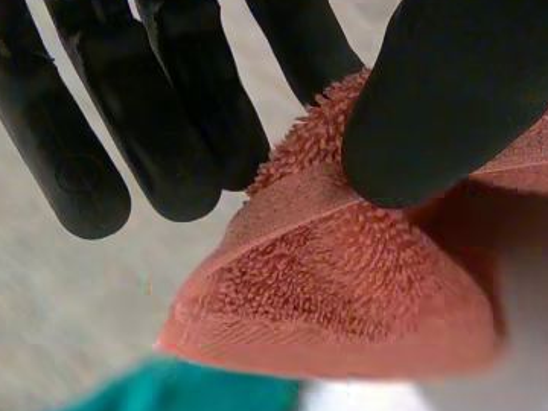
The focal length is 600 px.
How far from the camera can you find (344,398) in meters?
0.334

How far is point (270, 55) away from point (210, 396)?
0.397m

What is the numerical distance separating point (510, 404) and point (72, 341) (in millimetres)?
476

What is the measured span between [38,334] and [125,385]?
0.986ft

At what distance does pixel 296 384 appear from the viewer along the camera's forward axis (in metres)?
0.357

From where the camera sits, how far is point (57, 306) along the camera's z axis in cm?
59.9

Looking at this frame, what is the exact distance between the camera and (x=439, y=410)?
0.273 metres

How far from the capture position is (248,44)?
0.619m

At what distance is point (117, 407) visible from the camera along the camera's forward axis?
0.327m

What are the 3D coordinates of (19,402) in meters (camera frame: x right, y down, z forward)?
(-0.264, 0.204, 0.599)

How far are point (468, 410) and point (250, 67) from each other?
0.443 metres

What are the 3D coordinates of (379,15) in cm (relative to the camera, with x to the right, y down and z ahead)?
(11.2, -20.2, 64.8)

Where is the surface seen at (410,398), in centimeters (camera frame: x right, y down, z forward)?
(6.7, 9.6, 29.5)

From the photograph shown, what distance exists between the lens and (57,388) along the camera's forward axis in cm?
60.6

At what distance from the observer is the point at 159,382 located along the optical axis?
0.336 m

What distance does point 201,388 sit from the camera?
334 millimetres

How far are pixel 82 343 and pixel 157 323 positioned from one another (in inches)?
3.11
